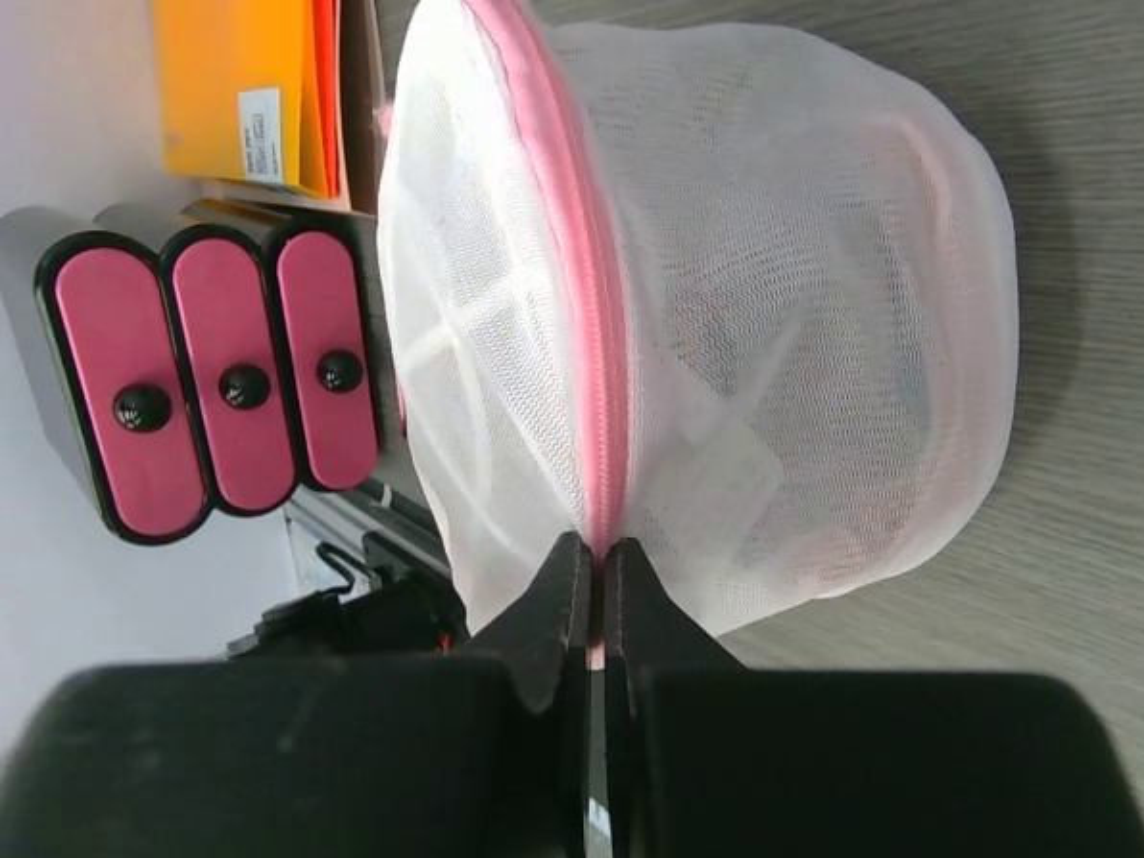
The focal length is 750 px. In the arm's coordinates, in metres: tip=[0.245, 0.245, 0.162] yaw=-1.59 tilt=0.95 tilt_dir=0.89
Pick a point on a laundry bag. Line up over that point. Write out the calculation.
Laundry bag: at (697, 267)
Going straight down, the gripper lands at: (948, 412)
Offset right in the image ≈ 0.001 m
Offset up in the image ≈ 0.053 m
Image right, in the arm's axes = (cos(yaw), sin(yaw)) = (cos(-1.59), sin(-1.59)) = (-0.019, -1.000)
Image up, in the arm's axes = (-sin(yaw), cos(yaw)) = (1.000, -0.019)
Move = offset right × image right + offset up × image up = 0.001 × (-0.019, -1.000) + 0.053 × (1.000, -0.019) = (0.053, -0.002) m
Target = tip + move = (0.245, 0.245) + (0.053, -0.002) = (0.298, 0.243) m
Length of the move = √(0.053² + (-0.002)²) = 0.053 m
Lined up before the move (within 0.02 m)? 0.053 ≥ 0.02, so no
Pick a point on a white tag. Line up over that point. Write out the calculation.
White tag: at (258, 104)
Going straight down, the gripper lands at: (948, 412)
Offset right in the image ≈ -0.413 m
Offset up in the image ≈ 0.113 m
Image right, in the arm's axes = (cos(yaw), sin(yaw)) = (cos(-1.59), sin(-1.59)) = (-0.019, -1.000)
Image up, in the arm's axes = (-sin(yaw), cos(yaw)) = (1.000, -0.019)
Move = offset right × image right + offset up × image up = -0.413 × (-0.019, -1.000) + 0.113 × (1.000, -0.019) = (0.121, 0.411) m
Target = tip + move = (0.245, 0.245) + (0.121, 0.411) = (0.366, 0.656) m
Length of the move = √(0.121² + 0.411²) = 0.428 m
Lined up before the move (within 0.02 m)? 0.428 ≥ 0.02, so no
